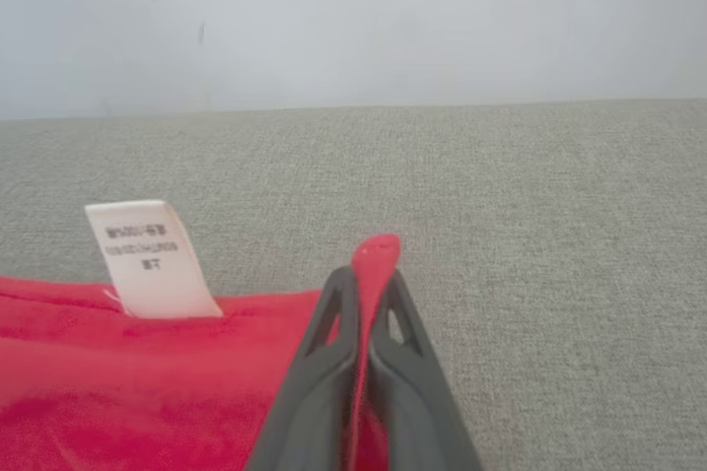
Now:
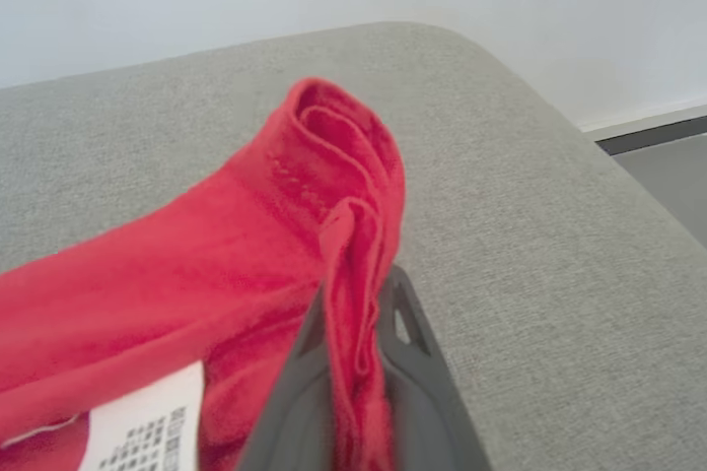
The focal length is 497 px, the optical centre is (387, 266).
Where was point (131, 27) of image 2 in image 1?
[485, 20]
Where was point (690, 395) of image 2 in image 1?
out of view
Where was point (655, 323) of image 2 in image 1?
out of view
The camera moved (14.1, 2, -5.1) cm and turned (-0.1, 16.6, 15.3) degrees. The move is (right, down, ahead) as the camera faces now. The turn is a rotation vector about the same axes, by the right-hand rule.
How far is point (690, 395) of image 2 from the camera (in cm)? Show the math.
Same point in image 1: out of view, so can't triangulate
Depth ≈ 17.5 cm
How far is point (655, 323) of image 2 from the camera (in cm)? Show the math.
Same point in image 1: out of view, so can't triangulate
Depth ≈ 19.8 cm
